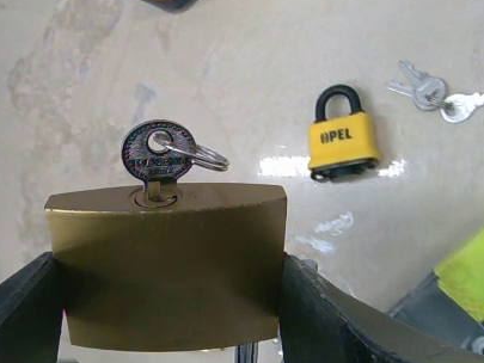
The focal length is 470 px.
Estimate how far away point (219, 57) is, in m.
0.432
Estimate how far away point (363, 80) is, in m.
0.347
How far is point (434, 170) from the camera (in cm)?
31.8
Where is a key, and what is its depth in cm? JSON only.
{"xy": [458, 109], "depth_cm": 30.6}
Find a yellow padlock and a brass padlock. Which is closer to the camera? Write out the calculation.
Yellow padlock: pixel (343, 148), depth ≈ 33.0 cm
Brass padlock: pixel (171, 264), depth ≈ 13.2 cm
Comparison: 13.2 < 33.0
Closer to the camera: brass padlock
